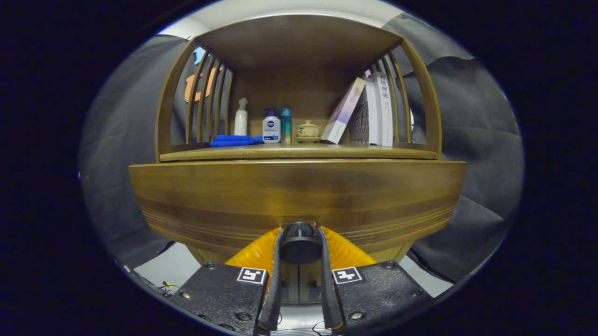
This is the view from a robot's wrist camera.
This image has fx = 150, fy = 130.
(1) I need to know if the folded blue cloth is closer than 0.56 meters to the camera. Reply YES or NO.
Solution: YES
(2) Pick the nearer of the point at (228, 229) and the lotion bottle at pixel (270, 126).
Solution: The point at (228, 229)
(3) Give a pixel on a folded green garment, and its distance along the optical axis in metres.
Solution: I'd need a view that shows the folded green garment, and this one doesn't.
